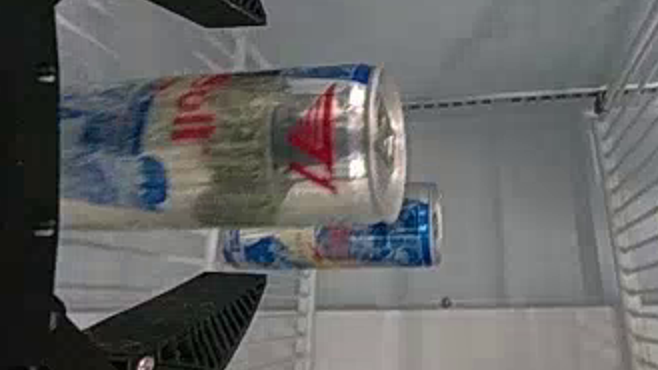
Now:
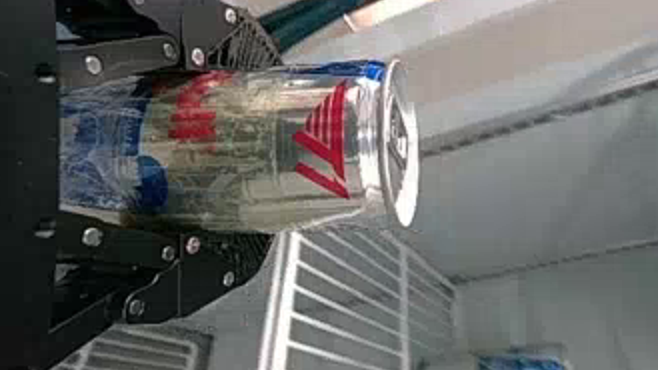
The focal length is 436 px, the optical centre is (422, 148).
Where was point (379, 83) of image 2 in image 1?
moved
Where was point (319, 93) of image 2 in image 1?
moved
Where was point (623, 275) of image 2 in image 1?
[516, 130]
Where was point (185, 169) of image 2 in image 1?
moved
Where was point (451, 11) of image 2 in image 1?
out of view
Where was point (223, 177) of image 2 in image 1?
moved
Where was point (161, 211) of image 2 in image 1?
moved
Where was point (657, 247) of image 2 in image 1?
[561, 101]
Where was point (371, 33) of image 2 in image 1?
out of view
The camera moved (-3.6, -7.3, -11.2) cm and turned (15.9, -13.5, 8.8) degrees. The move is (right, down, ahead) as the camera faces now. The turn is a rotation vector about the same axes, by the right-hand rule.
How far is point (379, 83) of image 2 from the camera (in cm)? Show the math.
Same point in image 1: it moved, so can't triangulate
Depth by eye ≈ 13.1 cm
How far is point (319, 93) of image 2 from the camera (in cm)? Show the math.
Same point in image 1: it moved, so can't triangulate
Depth by eye ≈ 12.8 cm
